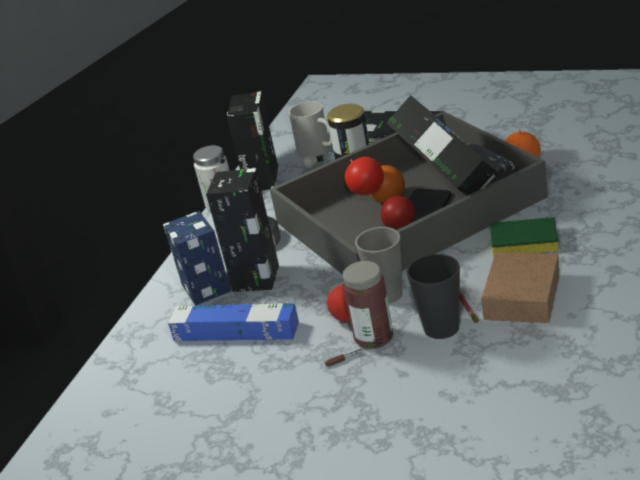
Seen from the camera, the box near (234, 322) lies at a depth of 1.69 m.
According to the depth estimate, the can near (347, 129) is 2.07 m from the camera.
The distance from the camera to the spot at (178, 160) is 4.39 m.
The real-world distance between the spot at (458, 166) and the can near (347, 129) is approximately 0.33 m.
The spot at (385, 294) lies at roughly 1.59 m from the camera.
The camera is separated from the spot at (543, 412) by 1.45 m.
